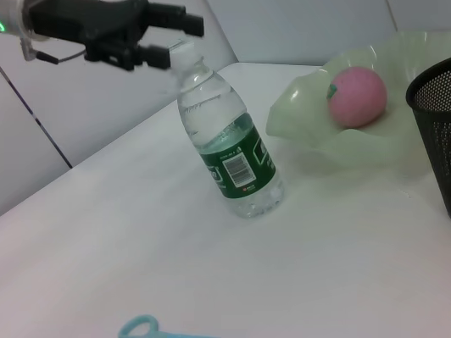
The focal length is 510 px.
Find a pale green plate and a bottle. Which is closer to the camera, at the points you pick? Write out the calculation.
Pale green plate: at (297, 118), depth ~ 57.8 cm
Bottle: at (223, 134), depth ~ 45.8 cm
Depths: 45.8 < 57.8
Answer: bottle
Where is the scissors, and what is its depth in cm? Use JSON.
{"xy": [141, 320], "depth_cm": 44.2}
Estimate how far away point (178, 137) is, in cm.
78.3
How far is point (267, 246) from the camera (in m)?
0.46
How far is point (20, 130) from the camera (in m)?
0.85
